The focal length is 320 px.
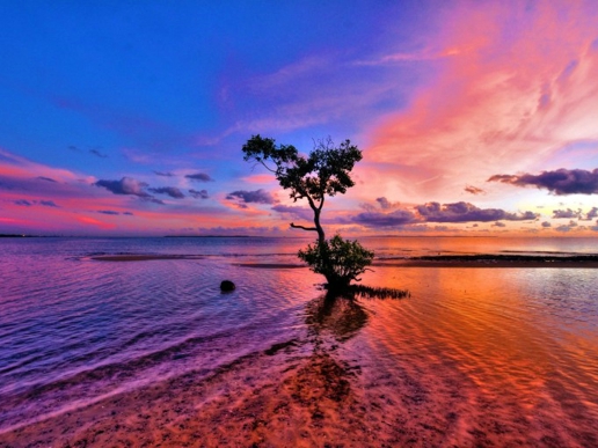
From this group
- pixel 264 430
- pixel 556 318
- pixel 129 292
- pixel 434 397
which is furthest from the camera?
pixel 129 292

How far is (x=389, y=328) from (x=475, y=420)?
9112 mm

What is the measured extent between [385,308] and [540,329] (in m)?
8.95

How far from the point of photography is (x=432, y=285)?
107ft

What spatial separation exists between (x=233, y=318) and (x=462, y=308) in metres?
15.5

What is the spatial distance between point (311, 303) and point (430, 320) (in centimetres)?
899

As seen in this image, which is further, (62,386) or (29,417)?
(62,386)

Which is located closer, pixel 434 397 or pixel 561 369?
pixel 434 397

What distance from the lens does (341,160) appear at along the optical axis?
30.2 metres

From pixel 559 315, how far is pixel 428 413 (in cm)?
1688

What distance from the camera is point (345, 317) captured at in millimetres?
19896

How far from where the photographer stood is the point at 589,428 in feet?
24.9

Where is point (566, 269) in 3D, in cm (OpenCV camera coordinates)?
(4134, 704, 4711)

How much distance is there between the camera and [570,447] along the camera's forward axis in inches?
270

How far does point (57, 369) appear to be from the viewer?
12674mm

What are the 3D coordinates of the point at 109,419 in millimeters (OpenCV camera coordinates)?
(-4971, 5181, 8771)

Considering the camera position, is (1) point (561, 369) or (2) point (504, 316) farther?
(2) point (504, 316)

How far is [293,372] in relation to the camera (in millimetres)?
11657

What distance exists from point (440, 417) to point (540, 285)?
3190cm

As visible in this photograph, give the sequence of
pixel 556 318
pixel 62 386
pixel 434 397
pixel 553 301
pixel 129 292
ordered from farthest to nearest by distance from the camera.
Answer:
pixel 129 292, pixel 553 301, pixel 556 318, pixel 62 386, pixel 434 397

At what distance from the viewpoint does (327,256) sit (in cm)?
2867

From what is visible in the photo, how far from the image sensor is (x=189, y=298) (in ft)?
89.8

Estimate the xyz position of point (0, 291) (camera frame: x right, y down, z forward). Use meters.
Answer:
(-26.78, 6.09, 30.56)
